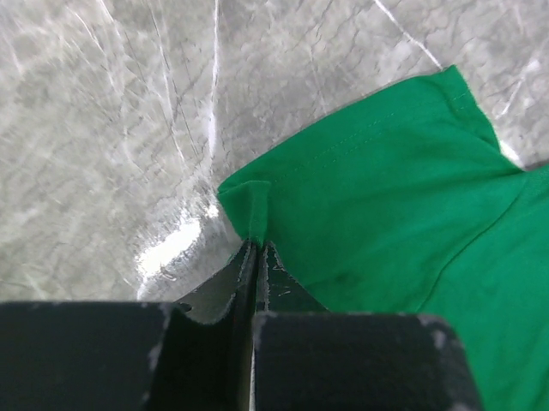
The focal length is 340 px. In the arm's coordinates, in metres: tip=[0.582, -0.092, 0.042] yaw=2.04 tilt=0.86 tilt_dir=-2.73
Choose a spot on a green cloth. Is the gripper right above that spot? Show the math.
Green cloth: at (393, 205)
Spot straight below the gripper: (259, 241)
Gap right in the image ≈ 0.068 m
Gap up in the image ≈ 0.018 m
Image right, in the arm's axes = (cos(yaw), sin(yaw)) = (cos(2.04), sin(2.04)) = (-0.452, 0.892)
Image up, in the arm's axes = (-sin(yaw), cos(yaw)) = (-0.892, -0.452)
Move = gap right × image right + gap up × image up = 0.068 × (-0.452, 0.892) + 0.018 × (-0.892, -0.452) = (-0.047, 0.053) m
New position = tip + move = (0.582, -0.092) + (-0.047, 0.053) = (0.535, -0.039) m
Length of the move = √((-0.047)² + 0.053²) = 0.071 m
Lined up (within 0.02 m)? 0.071 ≥ 0.02, so no
